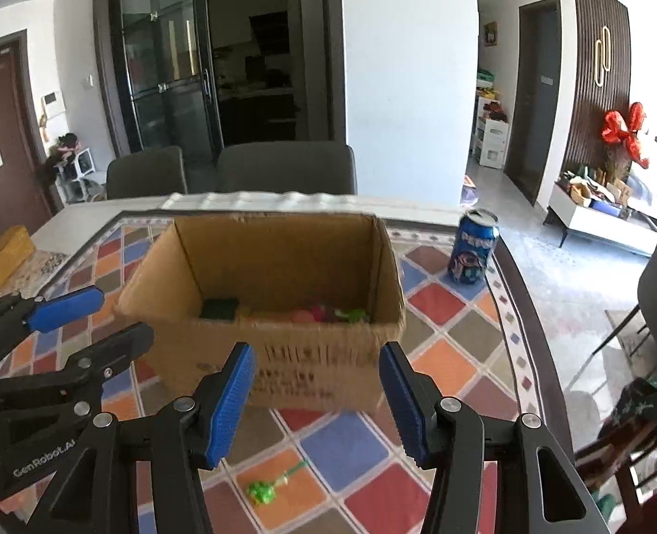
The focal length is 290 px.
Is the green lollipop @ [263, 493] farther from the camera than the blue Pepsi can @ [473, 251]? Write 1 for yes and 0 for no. 0
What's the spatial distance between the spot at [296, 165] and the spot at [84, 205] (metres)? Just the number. 0.829
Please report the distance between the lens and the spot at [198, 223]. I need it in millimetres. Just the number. 299
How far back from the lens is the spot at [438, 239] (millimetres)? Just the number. 524
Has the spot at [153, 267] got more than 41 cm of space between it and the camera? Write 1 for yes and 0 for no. 0
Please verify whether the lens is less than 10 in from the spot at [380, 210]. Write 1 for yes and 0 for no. 0
